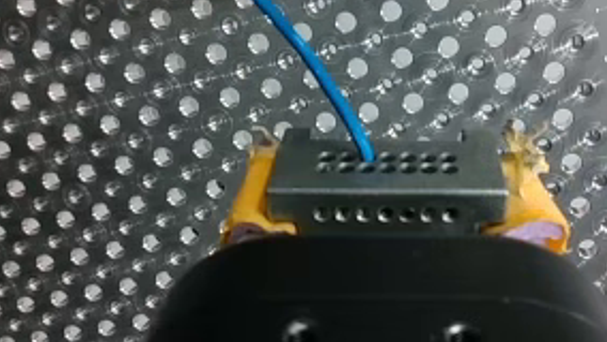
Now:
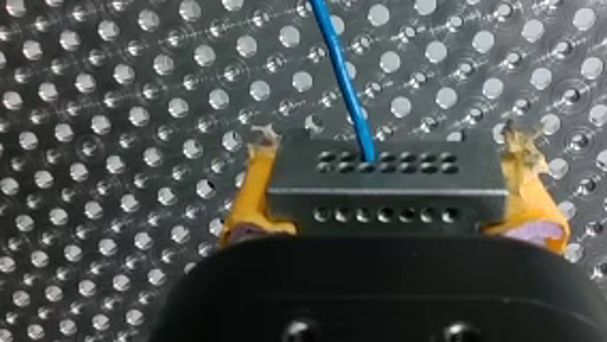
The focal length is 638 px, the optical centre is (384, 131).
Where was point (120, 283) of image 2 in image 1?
[105, 328]
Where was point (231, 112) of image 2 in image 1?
[214, 161]
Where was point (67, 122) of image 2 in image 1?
[54, 171]
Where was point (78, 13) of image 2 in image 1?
[65, 66]
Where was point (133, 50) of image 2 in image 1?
[119, 101]
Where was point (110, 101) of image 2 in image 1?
[96, 150]
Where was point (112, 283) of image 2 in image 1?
[97, 328]
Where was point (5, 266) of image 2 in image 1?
out of view
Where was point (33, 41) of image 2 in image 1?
[21, 93]
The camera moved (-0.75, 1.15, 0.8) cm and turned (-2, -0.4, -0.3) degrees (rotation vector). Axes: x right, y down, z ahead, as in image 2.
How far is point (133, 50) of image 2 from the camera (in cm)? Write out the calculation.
In image 1: (119, 101)
Lens distortion: small
Without the rotation = (119, 101) rotated by (2, 0.4, 0.3) degrees = (124, 77)
Disparity in y = 77 - 50 = 27 px
Pixels from centre = 77 - 131 = -54 px
Depth = (focal length * move down - pixels from centre * move ahead) / disparity = (638 * 1.15 - (-54) * 0.8) / 27 = (733.7 - (-43.2)) / 27 = 776.9 / 27 = 28.8 cm
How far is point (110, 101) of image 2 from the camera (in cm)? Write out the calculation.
In image 1: (96, 150)
Lens distortion: small
Without the rotation = (96, 150) rotated by (2, 0.4, 0.3) degrees = (101, 126)
Disparity in y = 126 - 101 = 25 px
Pixels from centre = 126 - 131 = -5 px
Depth = (focal length * move down - pixels from centre * move ahead) / disparity = (638 * 1.15 - (-5) * 0.8) / 25 = (733.7 - (-4)) / 25 = 737.7 / 25 = 29.5 cm
